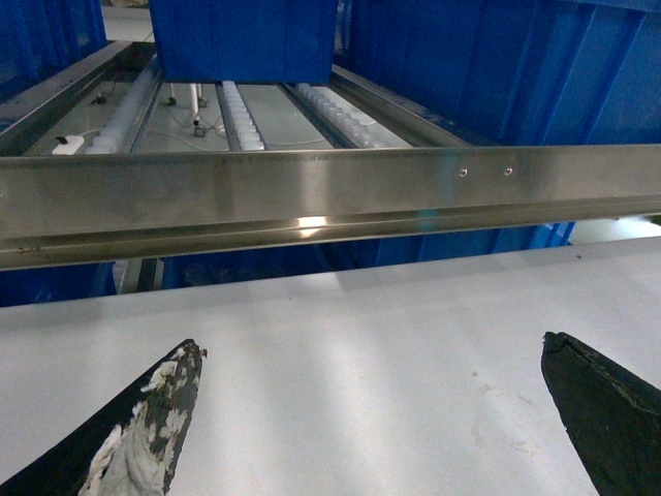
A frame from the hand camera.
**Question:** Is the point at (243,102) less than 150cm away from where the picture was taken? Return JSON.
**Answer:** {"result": true}

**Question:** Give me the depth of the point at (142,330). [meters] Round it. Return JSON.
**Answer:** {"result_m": 0.42}

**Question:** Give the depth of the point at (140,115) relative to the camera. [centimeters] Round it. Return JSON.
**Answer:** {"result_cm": 58}

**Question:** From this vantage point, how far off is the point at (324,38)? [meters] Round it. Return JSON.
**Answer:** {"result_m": 0.79}

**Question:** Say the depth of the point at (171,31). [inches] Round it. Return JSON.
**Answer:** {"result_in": 28}

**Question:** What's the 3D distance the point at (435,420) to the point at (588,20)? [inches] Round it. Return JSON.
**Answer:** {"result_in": 16}

